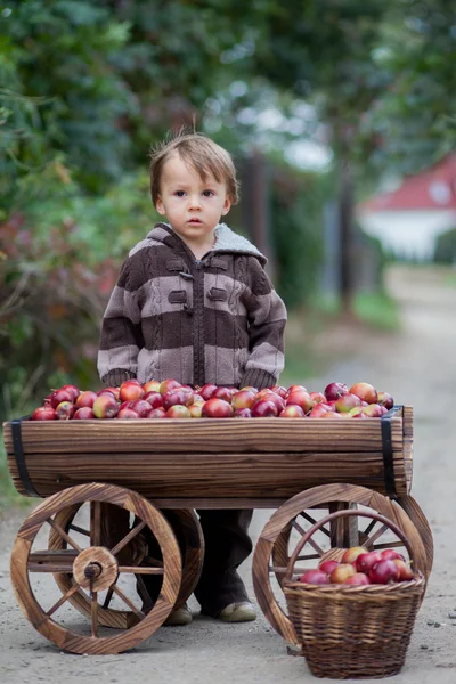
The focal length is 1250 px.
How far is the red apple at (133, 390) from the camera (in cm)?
425.4
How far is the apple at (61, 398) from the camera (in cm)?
426.6
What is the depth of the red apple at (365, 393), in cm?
425.8
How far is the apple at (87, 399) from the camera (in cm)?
418.0
